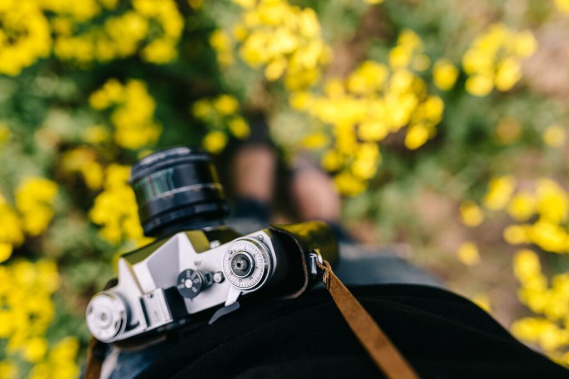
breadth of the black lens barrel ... 6.0 cm
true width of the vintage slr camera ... 13.2 cm
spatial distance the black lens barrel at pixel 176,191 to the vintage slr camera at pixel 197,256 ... 4.8 cm
